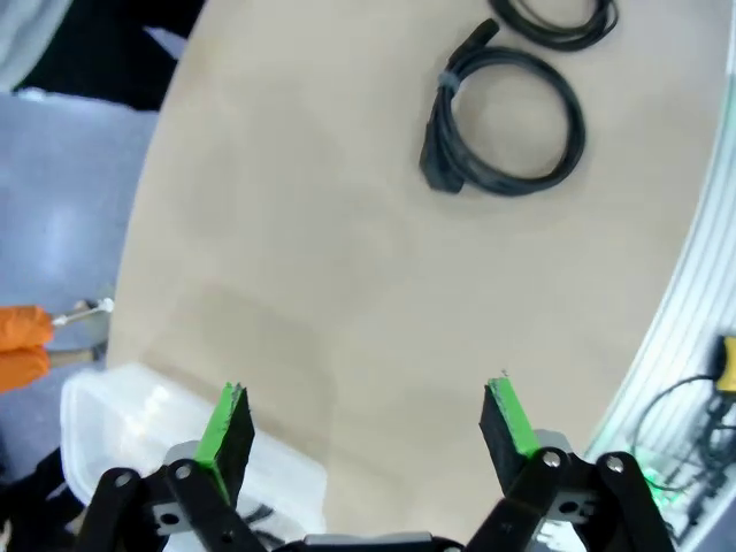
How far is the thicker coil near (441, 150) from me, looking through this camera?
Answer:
13.9in.
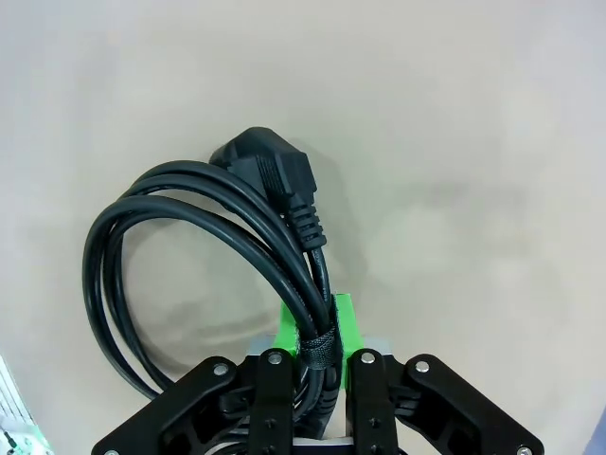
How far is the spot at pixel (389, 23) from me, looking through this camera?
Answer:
6.6in.
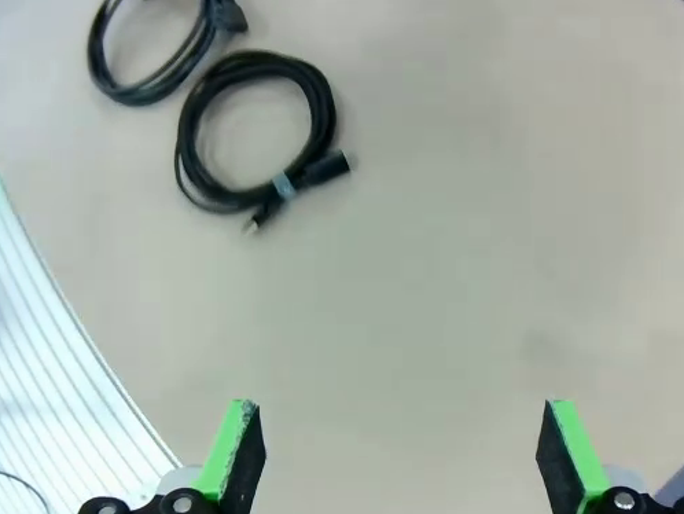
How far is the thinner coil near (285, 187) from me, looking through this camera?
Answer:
14.4in.
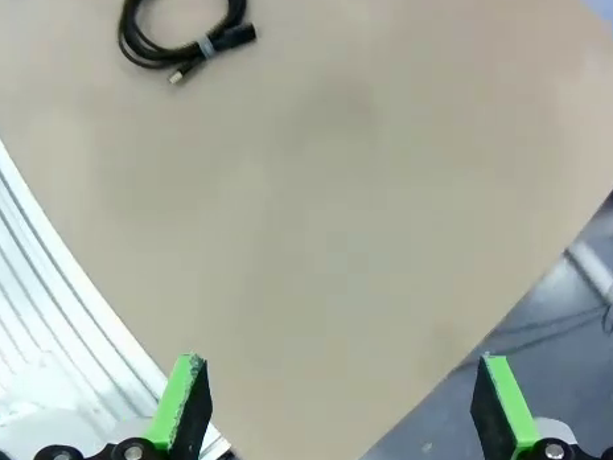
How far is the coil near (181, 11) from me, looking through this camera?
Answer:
17.8in.
